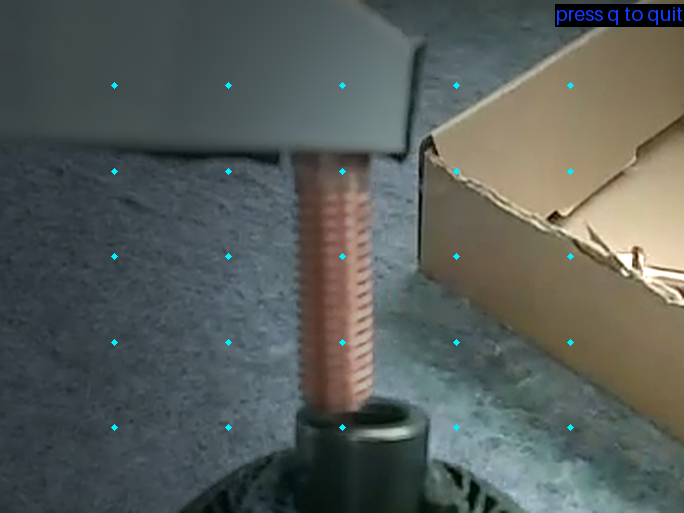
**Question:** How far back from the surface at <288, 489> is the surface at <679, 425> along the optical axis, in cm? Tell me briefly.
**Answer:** Estimated 11.9 centimeters.

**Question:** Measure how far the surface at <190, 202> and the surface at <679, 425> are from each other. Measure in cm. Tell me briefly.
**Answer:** 18.4 centimeters

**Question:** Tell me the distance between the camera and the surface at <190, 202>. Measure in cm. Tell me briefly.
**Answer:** Roughly 31.1 centimeters from the viewpoint.

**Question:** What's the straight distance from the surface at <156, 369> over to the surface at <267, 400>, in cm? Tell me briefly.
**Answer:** Looks like 3.6 centimeters.

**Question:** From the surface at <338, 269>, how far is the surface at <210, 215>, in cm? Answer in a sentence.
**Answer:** I'd say 21.1 centimeters.

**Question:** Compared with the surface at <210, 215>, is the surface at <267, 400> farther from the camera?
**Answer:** no

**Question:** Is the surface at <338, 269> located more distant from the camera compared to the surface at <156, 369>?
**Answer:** no

